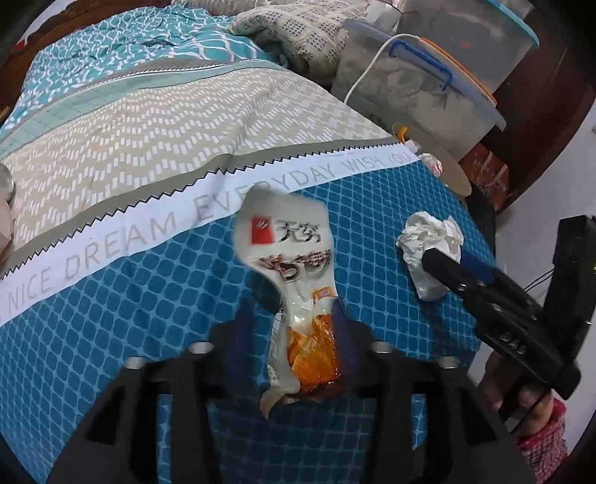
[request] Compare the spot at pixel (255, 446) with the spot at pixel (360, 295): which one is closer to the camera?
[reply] the spot at pixel (255, 446)
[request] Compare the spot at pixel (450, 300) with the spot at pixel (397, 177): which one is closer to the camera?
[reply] the spot at pixel (450, 300)
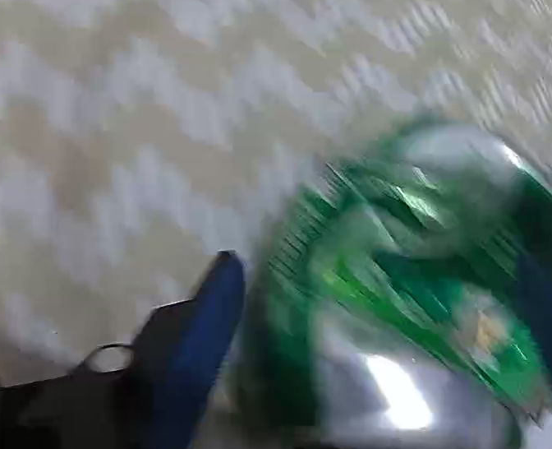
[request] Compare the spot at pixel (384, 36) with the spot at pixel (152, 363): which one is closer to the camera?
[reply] the spot at pixel (152, 363)
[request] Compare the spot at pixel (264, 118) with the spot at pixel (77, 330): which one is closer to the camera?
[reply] the spot at pixel (77, 330)
